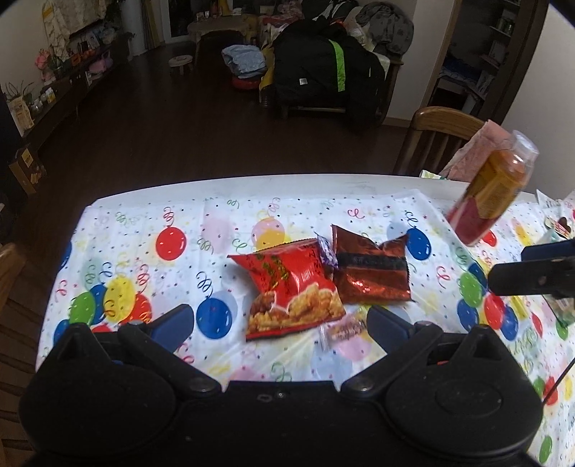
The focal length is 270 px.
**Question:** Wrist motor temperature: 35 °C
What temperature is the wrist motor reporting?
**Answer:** The wrist motor is reporting 35 °C.

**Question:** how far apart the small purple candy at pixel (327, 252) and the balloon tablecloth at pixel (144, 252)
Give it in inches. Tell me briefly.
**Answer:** They're about 9 inches apart.

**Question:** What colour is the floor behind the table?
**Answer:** The floor is dark brown.

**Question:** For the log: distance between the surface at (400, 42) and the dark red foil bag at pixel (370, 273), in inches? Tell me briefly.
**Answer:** It comes to 73 inches.

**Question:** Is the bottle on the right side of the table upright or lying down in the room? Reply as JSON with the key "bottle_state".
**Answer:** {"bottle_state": "upright"}

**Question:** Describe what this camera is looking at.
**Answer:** A table with a colourful balloon-patterned cover holds a few shiny wrapped snacks, and a bottle stands towards the right. Black gripper parts show along the bottom and right edges. Behind the table are a dark floor and a chair piled with clothes and bags.

